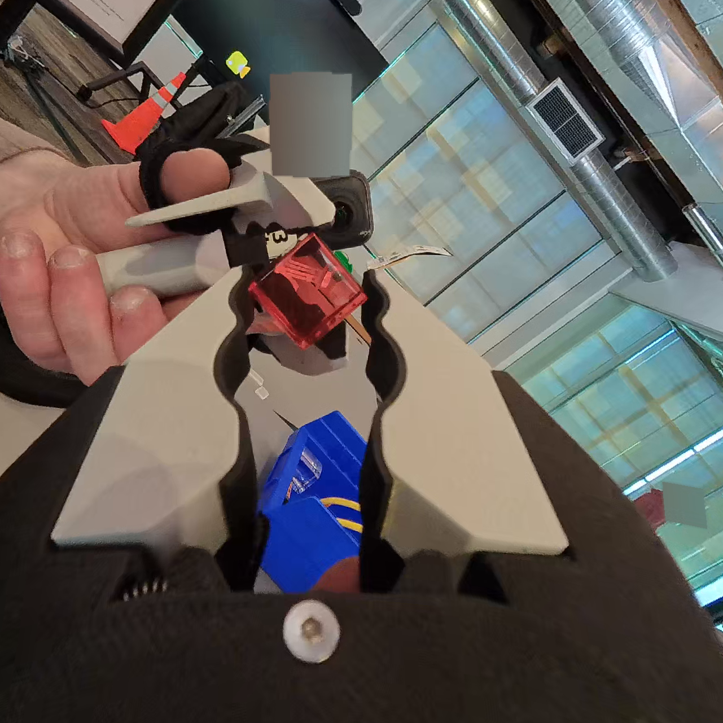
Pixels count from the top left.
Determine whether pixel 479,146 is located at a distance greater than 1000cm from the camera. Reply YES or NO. NO
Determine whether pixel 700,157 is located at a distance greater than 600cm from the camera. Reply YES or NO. NO
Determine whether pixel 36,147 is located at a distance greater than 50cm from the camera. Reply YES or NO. NO
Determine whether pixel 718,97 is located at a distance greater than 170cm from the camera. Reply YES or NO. YES
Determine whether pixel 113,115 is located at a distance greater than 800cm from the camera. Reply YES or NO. NO
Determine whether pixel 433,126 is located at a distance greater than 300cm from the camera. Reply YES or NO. YES
